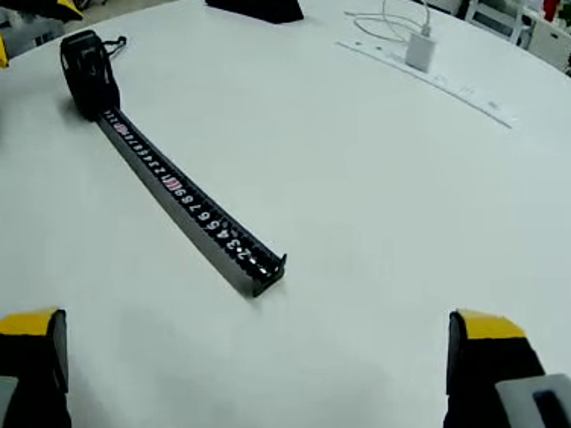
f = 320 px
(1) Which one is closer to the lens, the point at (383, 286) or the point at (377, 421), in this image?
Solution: point at (377, 421)
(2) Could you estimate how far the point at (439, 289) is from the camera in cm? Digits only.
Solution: 20.3
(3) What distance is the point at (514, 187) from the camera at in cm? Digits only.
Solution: 27.8
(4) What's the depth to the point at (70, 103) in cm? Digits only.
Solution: 30.7
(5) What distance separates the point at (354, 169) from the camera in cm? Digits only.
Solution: 27.2
